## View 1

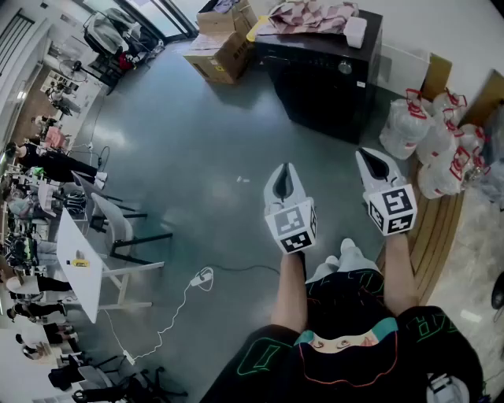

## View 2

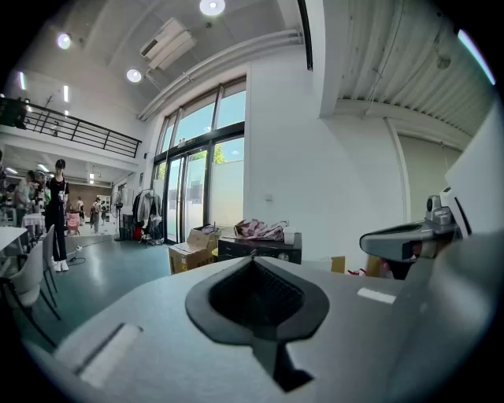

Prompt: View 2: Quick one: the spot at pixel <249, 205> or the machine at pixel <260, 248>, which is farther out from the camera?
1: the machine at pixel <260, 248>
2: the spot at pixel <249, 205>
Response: 2: the spot at pixel <249, 205>

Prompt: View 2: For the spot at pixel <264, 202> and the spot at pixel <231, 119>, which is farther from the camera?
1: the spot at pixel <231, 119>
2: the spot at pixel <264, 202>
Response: 1: the spot at pixel <231, 119>

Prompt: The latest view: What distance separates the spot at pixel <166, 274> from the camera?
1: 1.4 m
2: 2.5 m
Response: 1: 1.4 m

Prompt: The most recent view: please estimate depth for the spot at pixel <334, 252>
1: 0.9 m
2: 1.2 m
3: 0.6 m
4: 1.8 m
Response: 2: 1.2 m

